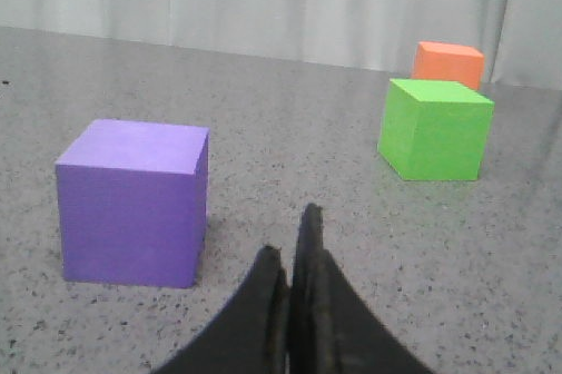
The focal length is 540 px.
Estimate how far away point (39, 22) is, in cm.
75.6
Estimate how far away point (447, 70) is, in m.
0.584
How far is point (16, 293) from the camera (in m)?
0.247
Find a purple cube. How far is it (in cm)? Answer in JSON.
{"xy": [132, 177], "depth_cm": 23.9}
